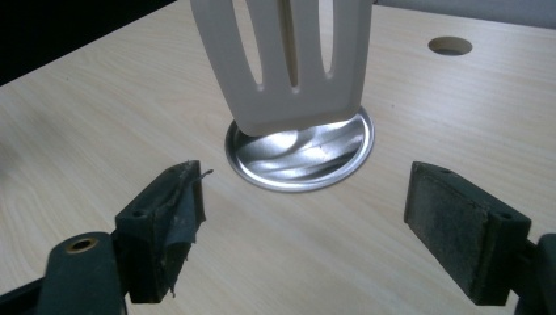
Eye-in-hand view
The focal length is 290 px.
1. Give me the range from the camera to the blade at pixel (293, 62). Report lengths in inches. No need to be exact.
It's 5 in away.
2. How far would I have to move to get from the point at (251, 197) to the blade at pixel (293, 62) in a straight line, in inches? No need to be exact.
It comes to 6 in.
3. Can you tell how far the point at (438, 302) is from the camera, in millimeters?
It's roughly 177 mm from the lens.
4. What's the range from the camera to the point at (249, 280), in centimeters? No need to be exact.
Around 20 cm.
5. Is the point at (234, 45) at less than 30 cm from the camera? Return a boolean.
True
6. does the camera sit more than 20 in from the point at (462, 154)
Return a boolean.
False
